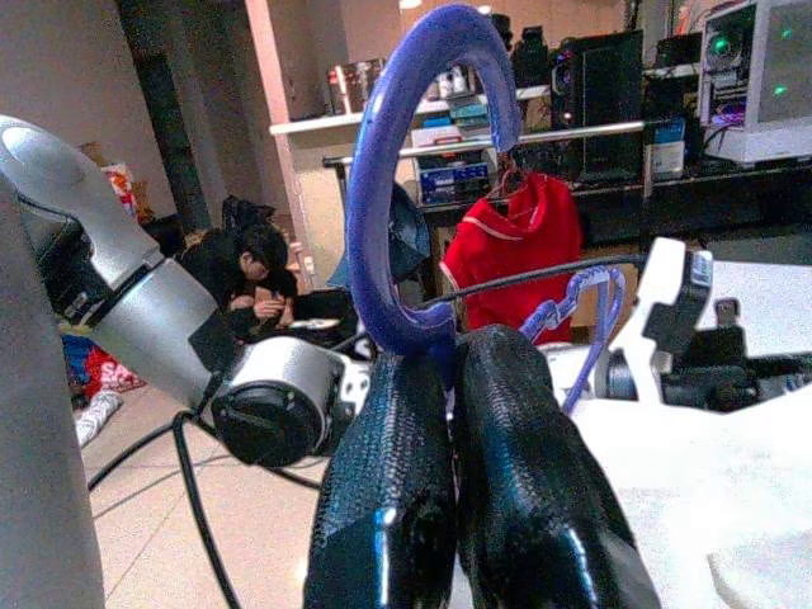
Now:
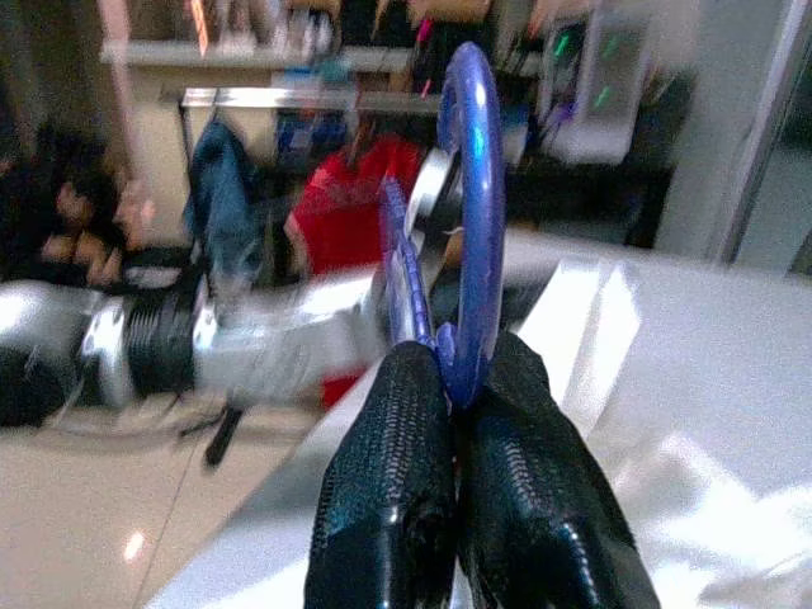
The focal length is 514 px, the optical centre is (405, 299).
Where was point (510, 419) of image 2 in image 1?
on the gripper
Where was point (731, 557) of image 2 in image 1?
out of view
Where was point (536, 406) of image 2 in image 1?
on the gripper
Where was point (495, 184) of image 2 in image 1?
moved
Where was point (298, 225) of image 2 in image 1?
[448, 267]
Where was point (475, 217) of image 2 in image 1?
moved
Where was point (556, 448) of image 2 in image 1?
on the gripper
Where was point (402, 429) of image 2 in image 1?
on the gripper
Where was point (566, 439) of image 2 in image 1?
on the gripper
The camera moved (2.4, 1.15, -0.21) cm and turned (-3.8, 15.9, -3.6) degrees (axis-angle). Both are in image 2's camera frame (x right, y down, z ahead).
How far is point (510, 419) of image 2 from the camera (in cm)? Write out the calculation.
Match in image 1: it moves with the camera, so can't triangulate
Estimated depth ≈ 6.7 cm
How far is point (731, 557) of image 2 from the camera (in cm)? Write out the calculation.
Match in image 1: out of view, so can't triangulate
Estimated depth ≈ 27.6 cm
